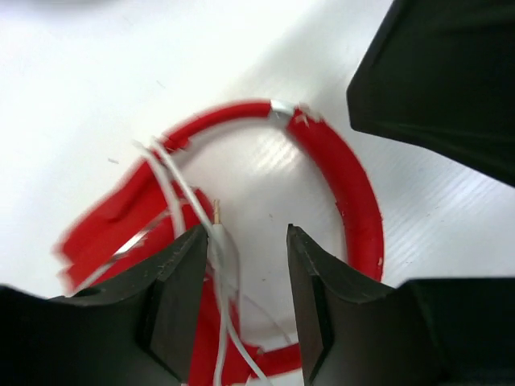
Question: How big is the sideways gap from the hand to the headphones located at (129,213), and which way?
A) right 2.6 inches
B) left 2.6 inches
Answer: B

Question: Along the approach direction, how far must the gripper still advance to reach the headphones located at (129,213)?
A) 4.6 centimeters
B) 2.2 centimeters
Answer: B

